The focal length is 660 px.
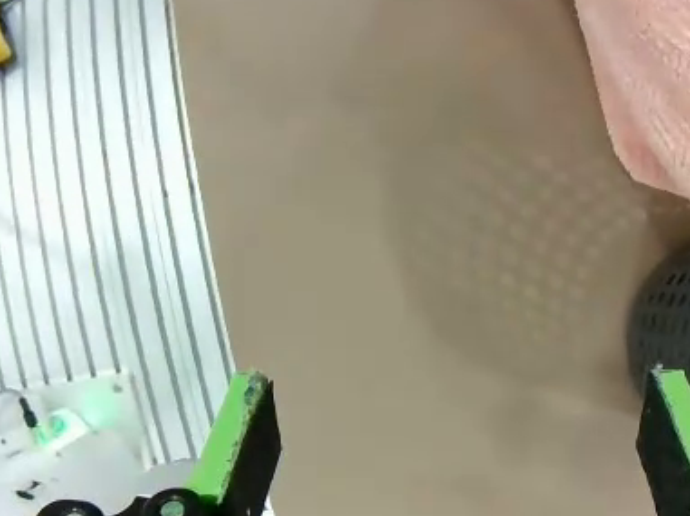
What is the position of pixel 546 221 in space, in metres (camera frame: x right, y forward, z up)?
(0.178, 0.562, 0.031)

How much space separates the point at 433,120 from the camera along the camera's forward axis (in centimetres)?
55.7

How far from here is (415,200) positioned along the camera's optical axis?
557mm

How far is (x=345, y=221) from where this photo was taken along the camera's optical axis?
0.56 metres

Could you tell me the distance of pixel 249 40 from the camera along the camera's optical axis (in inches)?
21.67

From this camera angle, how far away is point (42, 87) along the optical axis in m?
0.68

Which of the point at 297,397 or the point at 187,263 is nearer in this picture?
the point at 297,397

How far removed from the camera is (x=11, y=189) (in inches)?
26.80

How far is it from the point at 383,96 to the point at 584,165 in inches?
7.63

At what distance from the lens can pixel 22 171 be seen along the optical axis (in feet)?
2.24

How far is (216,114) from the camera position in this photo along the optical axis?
0.55 meters

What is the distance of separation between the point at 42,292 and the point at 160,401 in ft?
0.58

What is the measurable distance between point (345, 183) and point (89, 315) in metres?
0.33

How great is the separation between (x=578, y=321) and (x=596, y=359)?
0.04m

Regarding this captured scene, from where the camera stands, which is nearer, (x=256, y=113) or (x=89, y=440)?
(x=256, y=113)

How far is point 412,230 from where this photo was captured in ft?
1.83

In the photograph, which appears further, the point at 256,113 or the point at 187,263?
the point at 187,263

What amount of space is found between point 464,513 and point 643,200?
0.34 meters

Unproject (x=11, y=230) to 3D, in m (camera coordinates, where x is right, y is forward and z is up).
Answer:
(-0.381, 0.680, 0.025)

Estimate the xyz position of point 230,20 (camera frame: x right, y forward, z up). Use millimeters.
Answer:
(-105, 550, 207)

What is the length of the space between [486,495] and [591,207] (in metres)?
0.28
